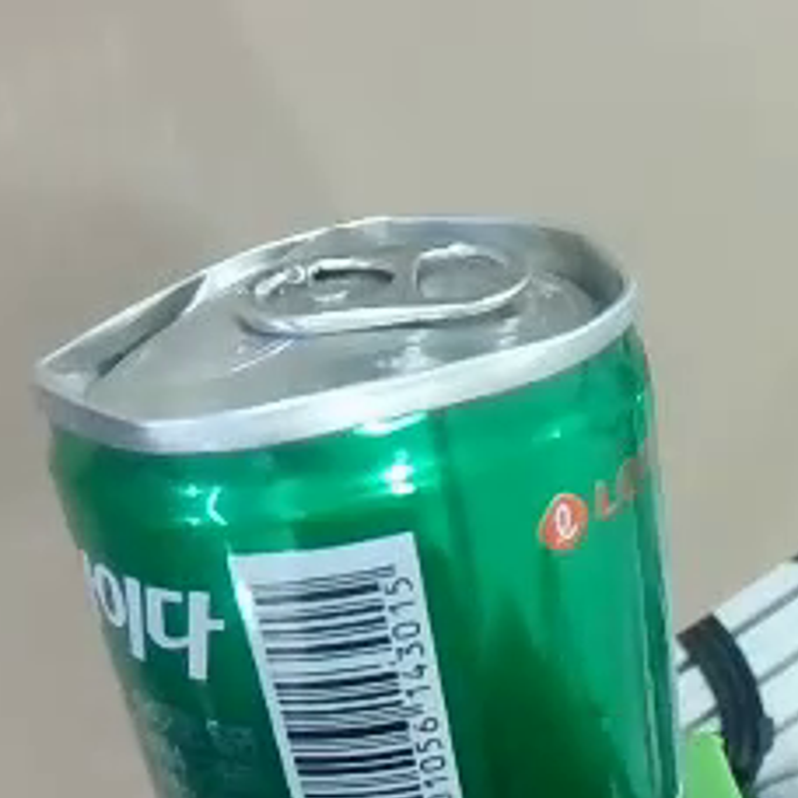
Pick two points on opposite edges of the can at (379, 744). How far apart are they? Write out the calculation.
Real span ≈ 4.6 cm
Opposite edges: (156, 779), (672, 700)
Apparent span = sqrt((672 - 156)^2 + (779 - 700)^2) = 522 px
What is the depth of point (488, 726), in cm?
9.9
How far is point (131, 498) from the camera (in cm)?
9.6
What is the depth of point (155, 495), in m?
0.094
